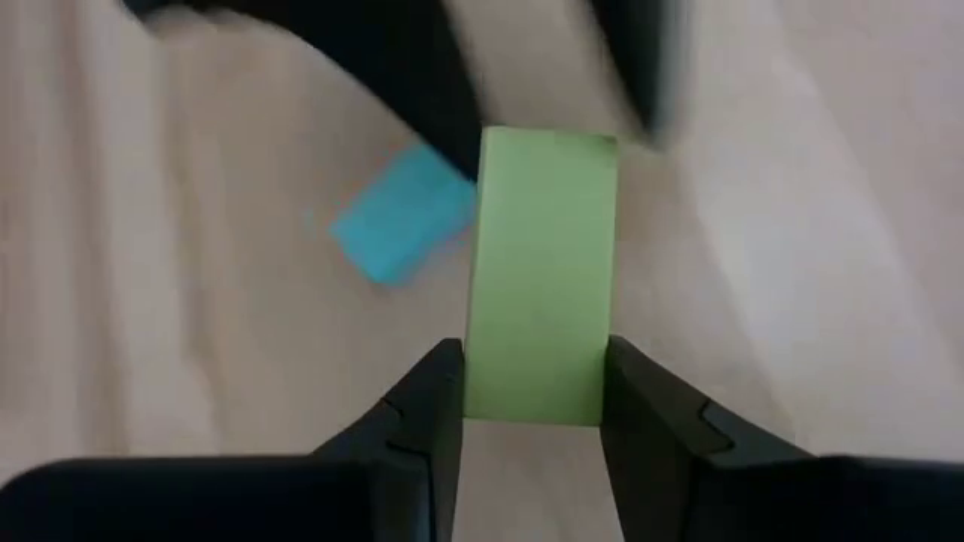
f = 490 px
With one ping from a sonar on the camera, would it pick up the echo off the matte green bar at (x=536, y=337) before the one off the blue block at (x=413, y=210)?
Options: no | yes
yes
Sweeping your gaze down the frame from its upper edge, which would you notice first, the matte green bar at (x=536, y=337) or the blue block at (x=413, y=210)?
Options: the blue block | the matte green bar
the blue block
